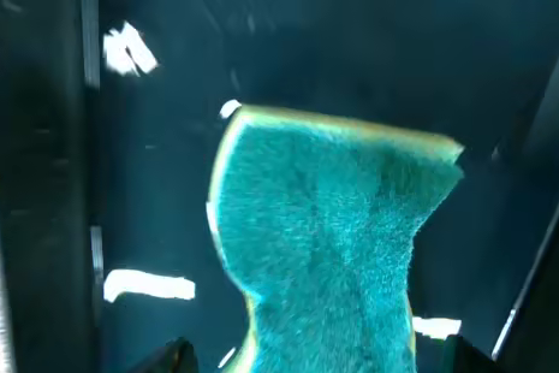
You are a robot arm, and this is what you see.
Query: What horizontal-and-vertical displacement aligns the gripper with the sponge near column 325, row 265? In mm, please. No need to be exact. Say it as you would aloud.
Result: three millimetres right, then eight millimetres up
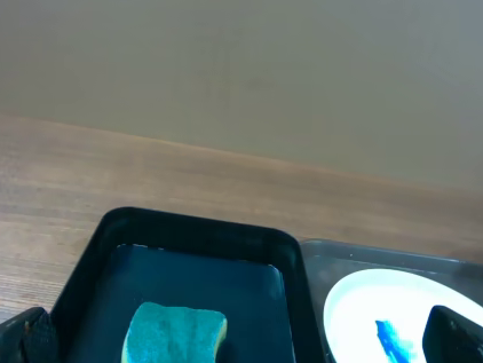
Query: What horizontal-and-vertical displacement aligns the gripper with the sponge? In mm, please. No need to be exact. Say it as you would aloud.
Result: forty-three millimetres left, then one hundred twenty-four millimetres down
